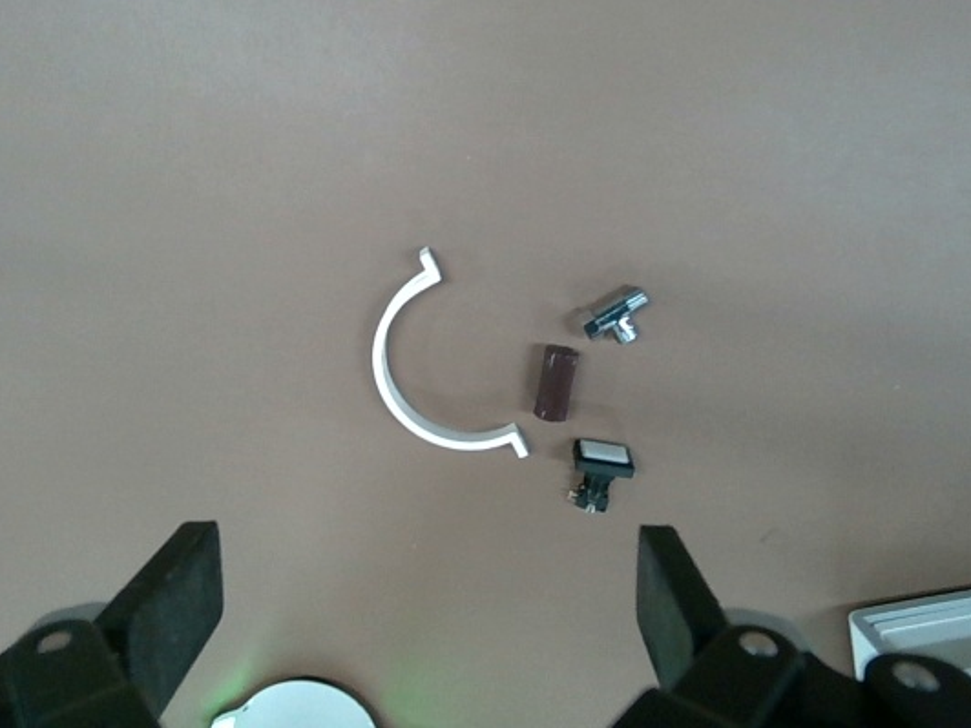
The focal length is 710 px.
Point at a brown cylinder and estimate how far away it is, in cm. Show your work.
Location: (559, 367)
Endpoints: (549, 421), (562, 347)
Size in pixels = sqrt((562 - 549)^2 + (421 - 347)^2) = 75 px
True size ≈ 6.5 cm
Distance = focal length * true size / size in pixels = 710 * 6.5 / 75 = 61.5 cm
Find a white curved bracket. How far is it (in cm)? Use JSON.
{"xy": [437, 435], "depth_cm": 61.7}
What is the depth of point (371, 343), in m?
0.620
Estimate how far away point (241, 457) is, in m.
0.644
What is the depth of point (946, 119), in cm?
57.2
